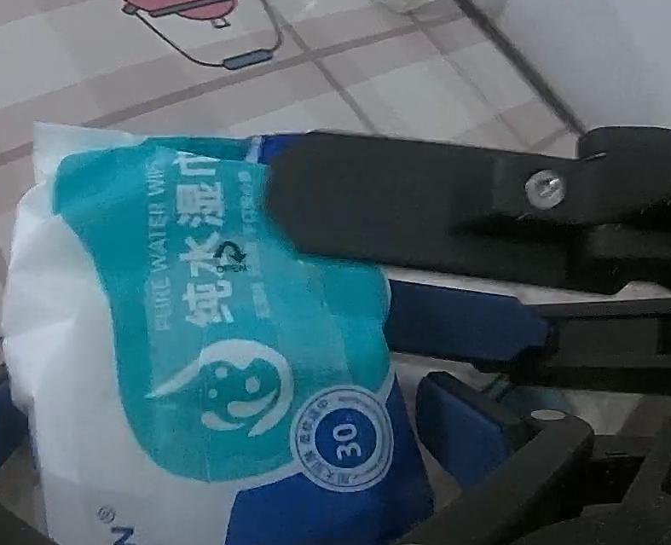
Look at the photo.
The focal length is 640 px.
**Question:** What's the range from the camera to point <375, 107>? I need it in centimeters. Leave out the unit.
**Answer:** 23.8

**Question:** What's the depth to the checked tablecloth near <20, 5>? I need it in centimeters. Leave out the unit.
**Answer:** 19.4

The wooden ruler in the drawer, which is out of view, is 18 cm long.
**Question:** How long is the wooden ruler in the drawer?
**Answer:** The wooden ruler is 18 cm long.

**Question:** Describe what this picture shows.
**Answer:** A dark gripper reaches in from the right toward a white, teal and blue packet of wet wipes lying on a plaid-patterned surface.

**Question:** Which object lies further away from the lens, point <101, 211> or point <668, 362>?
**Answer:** point <668, 362>

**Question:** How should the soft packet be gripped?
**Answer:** Gently, without squeezing hard.

